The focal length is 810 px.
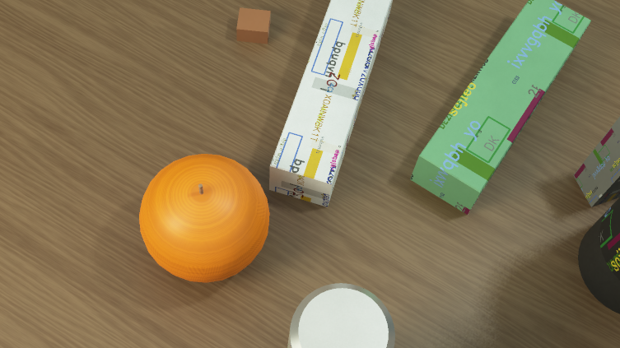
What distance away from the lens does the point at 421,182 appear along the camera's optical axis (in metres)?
0.584

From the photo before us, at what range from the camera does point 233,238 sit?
0.494 metres

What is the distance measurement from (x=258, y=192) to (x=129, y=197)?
0.365 feet

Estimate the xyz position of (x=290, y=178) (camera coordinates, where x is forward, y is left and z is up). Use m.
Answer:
(0.554, 0.014, -0.003)

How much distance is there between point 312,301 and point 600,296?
0.247m

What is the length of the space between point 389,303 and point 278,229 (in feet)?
0.303

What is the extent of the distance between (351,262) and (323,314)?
157 mm

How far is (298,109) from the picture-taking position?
56.7 centimetres

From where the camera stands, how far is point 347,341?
1.310ft

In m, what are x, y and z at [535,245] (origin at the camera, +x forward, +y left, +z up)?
(0.574, -0.161, -0.051)

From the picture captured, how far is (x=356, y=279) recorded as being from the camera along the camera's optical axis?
0.555 meters

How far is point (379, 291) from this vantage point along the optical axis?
0.552 metres

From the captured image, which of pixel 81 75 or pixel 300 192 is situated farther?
pixel 81 75

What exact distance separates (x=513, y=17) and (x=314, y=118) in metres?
0.212

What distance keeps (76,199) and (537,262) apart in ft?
1.074

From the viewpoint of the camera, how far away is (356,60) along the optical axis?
58.8 centimetres

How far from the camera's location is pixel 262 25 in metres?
0.626

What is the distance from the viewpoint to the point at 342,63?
586 millimetres

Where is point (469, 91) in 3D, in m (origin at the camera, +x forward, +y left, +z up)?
(0.582, -0.115, 0.059)
